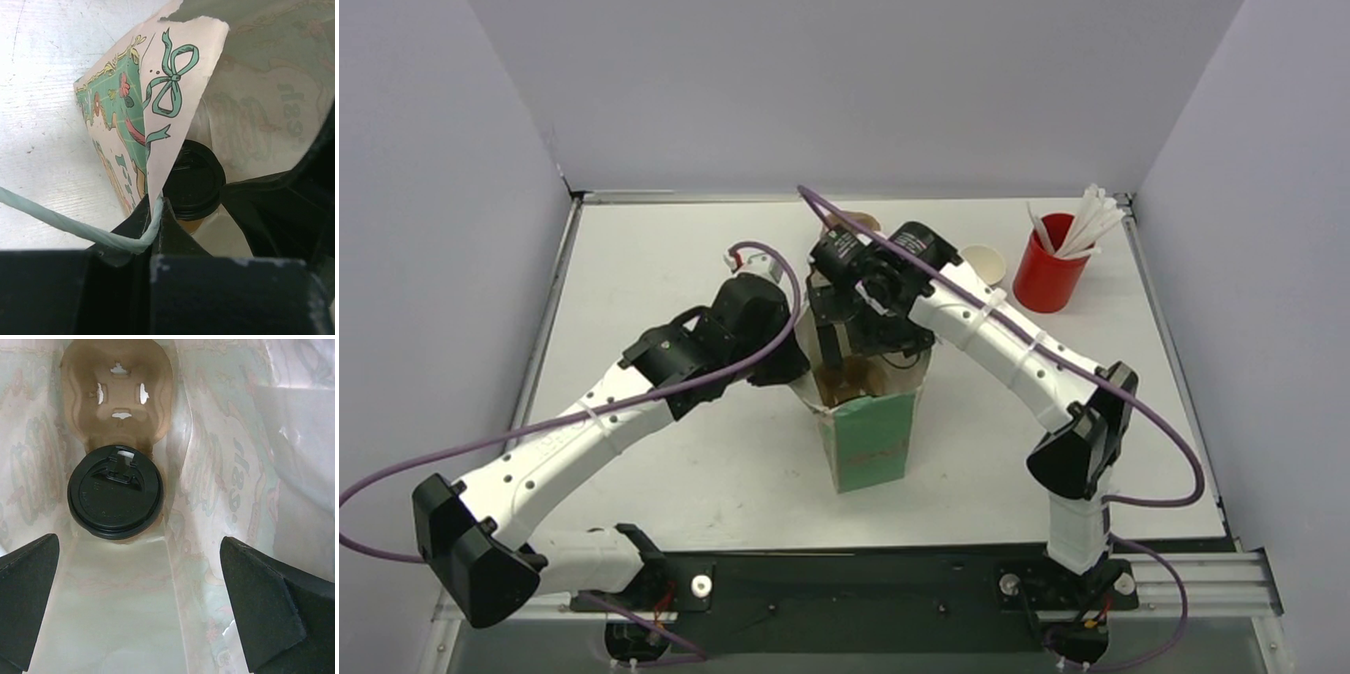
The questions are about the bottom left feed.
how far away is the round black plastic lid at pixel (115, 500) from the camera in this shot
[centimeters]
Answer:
24.1cm from the camera.
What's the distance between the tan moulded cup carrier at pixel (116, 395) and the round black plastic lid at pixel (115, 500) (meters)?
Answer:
About 0.122m, straight-line.
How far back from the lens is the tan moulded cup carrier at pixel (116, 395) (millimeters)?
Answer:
Close to 288mm.
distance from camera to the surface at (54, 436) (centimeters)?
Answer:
Roughly 23.5cm.
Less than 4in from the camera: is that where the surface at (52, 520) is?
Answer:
No.
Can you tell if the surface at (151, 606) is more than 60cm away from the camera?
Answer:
No.
